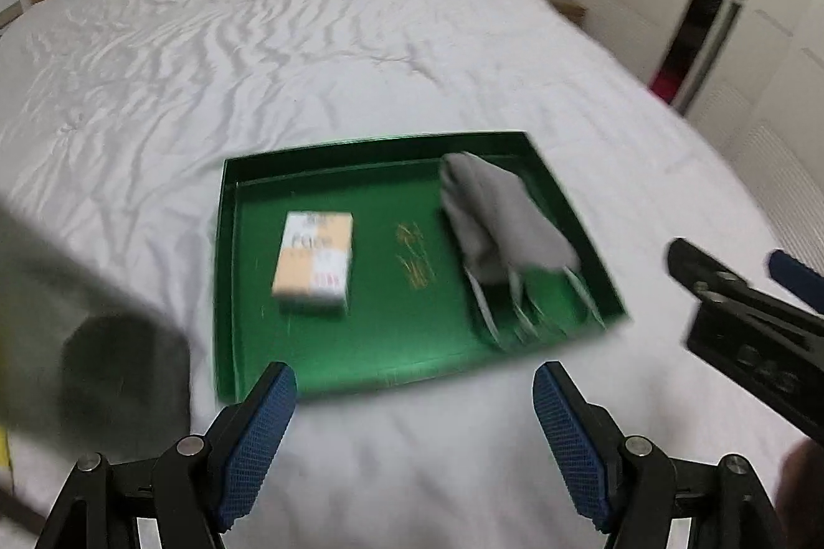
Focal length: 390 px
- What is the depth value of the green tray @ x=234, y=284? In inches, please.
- 10.3 inches
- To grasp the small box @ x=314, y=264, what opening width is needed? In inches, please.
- 2.0 inches
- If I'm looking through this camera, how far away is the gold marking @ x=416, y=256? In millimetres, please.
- 293 millimetres
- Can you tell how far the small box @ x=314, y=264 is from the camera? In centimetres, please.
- 25.4 centimetres
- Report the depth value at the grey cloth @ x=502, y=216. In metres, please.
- 0.270 metres
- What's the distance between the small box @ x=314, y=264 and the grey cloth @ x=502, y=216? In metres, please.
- 0.136 metres
